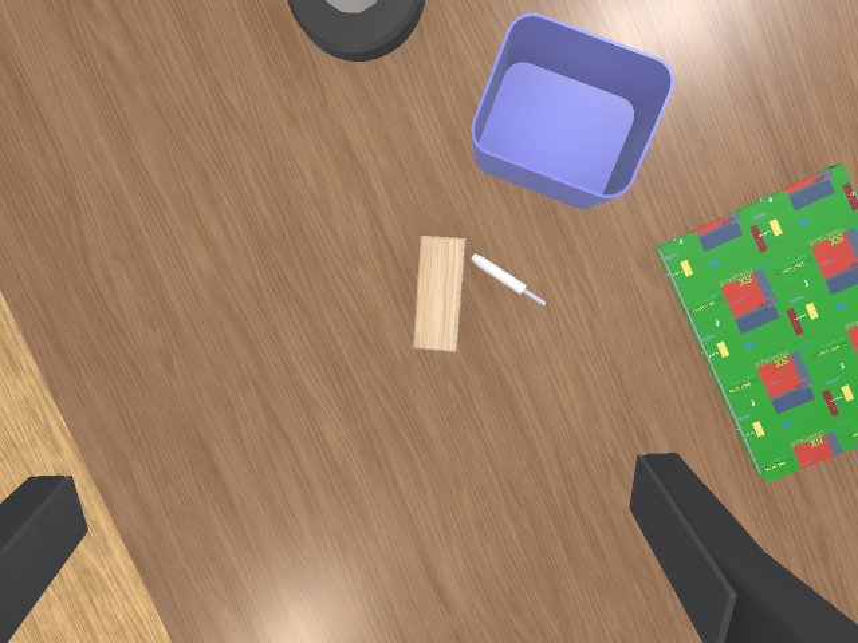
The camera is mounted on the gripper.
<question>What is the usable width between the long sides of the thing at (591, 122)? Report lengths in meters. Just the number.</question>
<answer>0.073</answer>
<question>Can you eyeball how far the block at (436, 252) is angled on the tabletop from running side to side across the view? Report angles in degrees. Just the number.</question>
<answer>86</answer>
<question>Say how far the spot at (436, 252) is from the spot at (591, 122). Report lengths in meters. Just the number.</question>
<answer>0.133</answer>
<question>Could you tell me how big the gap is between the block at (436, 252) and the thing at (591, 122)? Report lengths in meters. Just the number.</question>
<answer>0.046</answer>
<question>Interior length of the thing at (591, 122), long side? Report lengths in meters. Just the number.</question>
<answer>0.089</answer>
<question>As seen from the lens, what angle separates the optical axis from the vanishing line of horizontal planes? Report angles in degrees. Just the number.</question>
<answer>81</answer>
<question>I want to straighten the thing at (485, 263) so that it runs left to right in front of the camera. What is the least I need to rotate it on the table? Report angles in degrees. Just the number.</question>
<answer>33</answer>
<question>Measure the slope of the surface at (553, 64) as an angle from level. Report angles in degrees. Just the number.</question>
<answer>89</answer>
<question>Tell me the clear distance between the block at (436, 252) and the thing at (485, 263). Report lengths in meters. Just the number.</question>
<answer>0.004</answer>
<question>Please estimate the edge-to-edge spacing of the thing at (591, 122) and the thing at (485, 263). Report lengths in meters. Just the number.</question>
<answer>0.053</answer>
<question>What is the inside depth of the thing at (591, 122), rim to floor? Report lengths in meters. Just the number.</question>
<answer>0.072</answer>
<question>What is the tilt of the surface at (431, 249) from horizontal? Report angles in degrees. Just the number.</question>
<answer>0</answer>
